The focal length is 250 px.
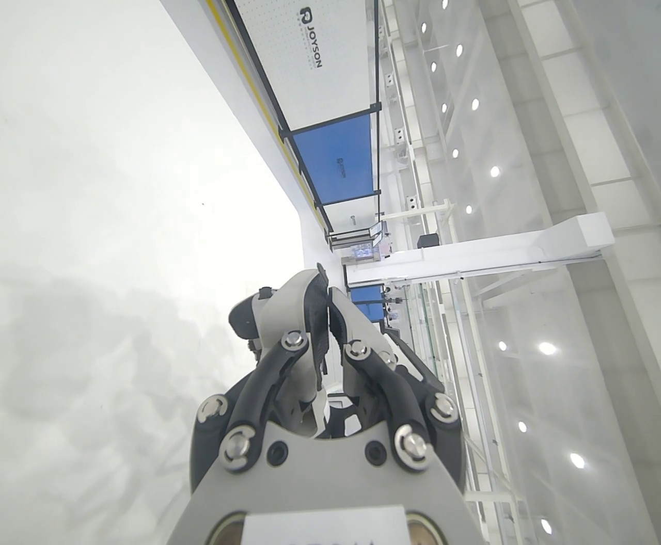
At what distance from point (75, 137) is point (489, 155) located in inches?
220.06

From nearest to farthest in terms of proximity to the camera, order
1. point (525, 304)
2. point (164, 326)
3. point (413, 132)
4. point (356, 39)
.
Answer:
1. point (164, 326)
2. point (356, 39)
3. point (525, 304)
4. point (413, 132)

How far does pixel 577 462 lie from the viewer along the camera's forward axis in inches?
123.80

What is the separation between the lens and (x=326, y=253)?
3.792m

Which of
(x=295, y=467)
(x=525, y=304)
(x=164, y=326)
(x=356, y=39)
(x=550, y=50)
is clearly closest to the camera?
(x=295, y=467)

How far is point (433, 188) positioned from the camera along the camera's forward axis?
18.022 ft

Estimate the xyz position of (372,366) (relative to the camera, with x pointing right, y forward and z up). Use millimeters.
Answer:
(16, 84, -29)

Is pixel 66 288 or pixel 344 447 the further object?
pixel 66 288

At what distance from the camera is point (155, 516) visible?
18.9 centimetres

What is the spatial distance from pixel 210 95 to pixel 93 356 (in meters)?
0.394

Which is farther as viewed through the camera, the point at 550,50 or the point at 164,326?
the point at 550,50

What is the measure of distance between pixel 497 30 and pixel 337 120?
4.025 m

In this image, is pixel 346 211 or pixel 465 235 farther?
pixel 465 235

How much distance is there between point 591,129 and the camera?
265.9 centimetres

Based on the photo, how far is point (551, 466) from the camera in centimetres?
354.8

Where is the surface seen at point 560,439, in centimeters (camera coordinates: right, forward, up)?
(350.7, 340.5, -229.4)

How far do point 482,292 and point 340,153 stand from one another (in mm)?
4172

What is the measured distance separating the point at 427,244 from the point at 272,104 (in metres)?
3.536

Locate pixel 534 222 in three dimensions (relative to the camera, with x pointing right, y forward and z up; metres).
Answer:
(3.162, 3.537, 1.007)

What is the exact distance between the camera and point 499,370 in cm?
456.5

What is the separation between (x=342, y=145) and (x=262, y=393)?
284.0cm

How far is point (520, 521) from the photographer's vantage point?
4.034m

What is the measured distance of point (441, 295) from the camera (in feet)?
18.273
